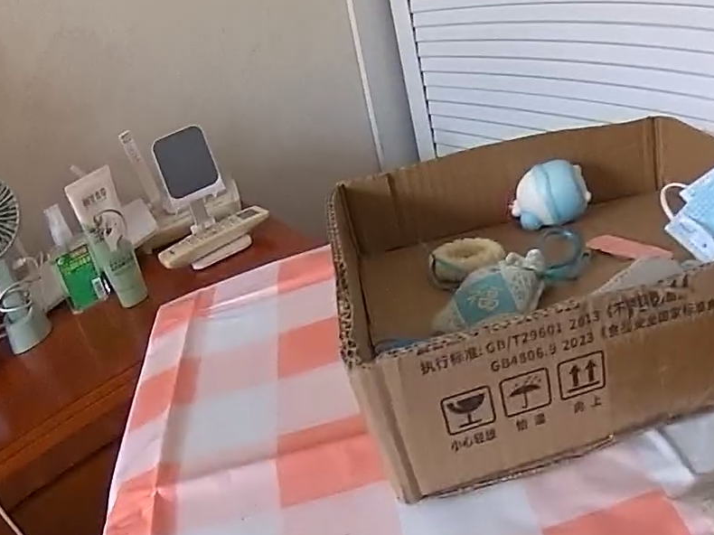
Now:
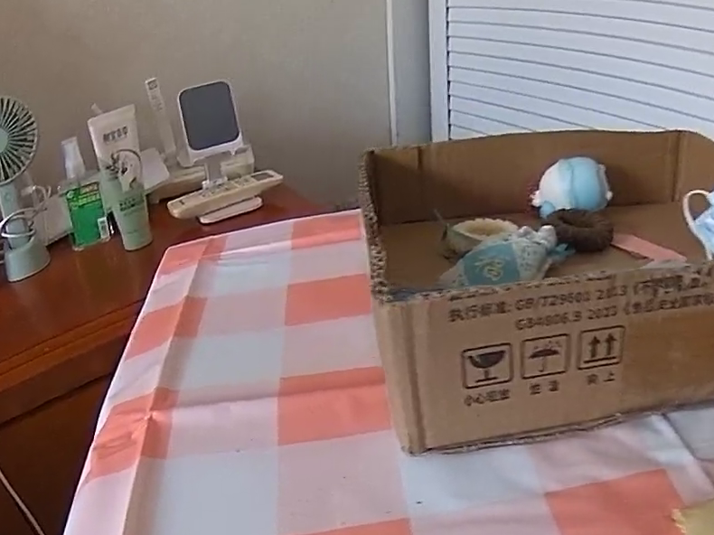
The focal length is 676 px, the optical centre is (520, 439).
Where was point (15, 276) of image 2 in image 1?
[20, 348]
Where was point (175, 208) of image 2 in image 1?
[166, 259]
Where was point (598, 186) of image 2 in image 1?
[576, 189]
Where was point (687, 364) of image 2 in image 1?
[675, 377]
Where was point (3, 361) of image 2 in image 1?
[21, 436]
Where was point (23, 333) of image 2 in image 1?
[34, 407]
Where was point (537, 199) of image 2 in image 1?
[516, 209]
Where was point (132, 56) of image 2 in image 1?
[103, 112]
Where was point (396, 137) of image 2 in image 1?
[379, 152]
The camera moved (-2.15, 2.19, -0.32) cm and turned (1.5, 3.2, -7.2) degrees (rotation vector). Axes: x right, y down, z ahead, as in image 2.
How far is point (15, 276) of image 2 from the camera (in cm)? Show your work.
In image 1: (20, 348)
Lens distortion: too large to triangulate
Estimated depth ≈ 58.4 cm
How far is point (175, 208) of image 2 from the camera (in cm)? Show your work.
In image 1: (166, 259)
Lens distortion: too large to triangulate
Estimated depth ≈ 64.0 cm
